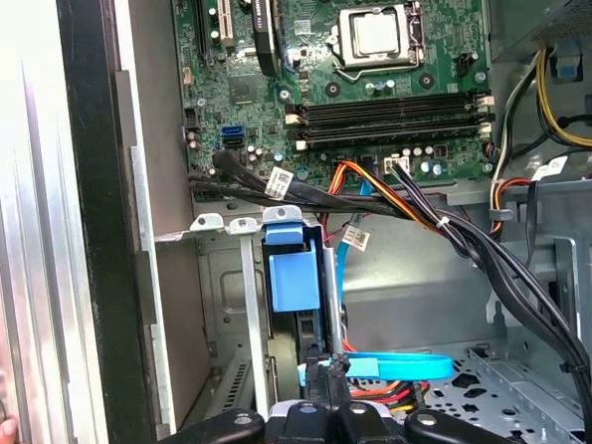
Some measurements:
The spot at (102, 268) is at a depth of 6.4 inches.
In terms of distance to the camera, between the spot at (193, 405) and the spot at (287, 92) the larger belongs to the spot at (287, 92).
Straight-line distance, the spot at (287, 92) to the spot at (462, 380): 10.2 inches.
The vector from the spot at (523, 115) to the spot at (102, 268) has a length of 12.9 inches.
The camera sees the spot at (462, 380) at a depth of 11.4 inches.
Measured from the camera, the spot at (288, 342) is 7.3 inches away.
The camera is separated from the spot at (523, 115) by 12.6 inches.
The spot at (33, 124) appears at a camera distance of 13.2 inches.
